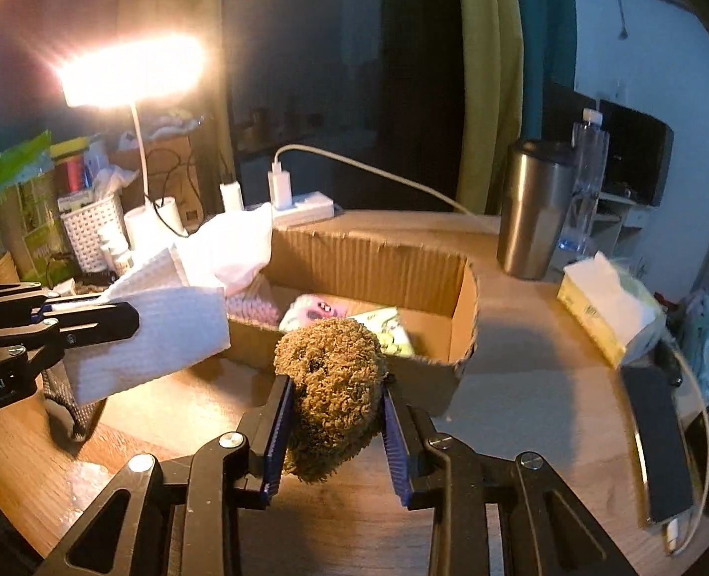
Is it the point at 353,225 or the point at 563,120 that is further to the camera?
the point at 563,120

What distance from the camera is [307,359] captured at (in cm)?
12.1

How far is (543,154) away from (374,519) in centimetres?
35.8

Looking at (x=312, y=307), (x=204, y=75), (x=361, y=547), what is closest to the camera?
(x=361, y=547)

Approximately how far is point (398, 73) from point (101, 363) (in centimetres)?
93.9

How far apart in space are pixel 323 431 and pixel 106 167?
510 millimetres

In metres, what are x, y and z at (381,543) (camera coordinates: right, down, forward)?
(0.019, 0.147, 0.132)

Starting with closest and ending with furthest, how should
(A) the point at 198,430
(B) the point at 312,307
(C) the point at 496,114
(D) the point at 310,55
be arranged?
(A) the point at 198,430 < (B) the point at 312,307 < (D) the point at 310,55 < (C) the point at 496,114

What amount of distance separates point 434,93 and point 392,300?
0.783 m

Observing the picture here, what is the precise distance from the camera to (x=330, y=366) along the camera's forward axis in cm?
11.3

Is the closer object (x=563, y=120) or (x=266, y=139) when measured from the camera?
(x=266, y=139)

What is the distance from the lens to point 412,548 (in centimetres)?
12.8

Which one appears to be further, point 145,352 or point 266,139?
point 266,139

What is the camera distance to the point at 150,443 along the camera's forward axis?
0.175 metres

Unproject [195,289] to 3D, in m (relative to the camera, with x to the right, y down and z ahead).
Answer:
(-0.085, 0.000, 0.149)

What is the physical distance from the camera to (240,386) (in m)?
0.229

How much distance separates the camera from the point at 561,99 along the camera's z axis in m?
0.895

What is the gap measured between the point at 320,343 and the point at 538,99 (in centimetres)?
106.3

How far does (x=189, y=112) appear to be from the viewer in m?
0.454

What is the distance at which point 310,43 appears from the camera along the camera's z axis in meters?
0.616

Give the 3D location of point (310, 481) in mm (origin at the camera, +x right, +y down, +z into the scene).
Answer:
(-16, 75, 102)

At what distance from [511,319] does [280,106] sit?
71.9 cm

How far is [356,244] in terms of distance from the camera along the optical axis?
0.284 meters
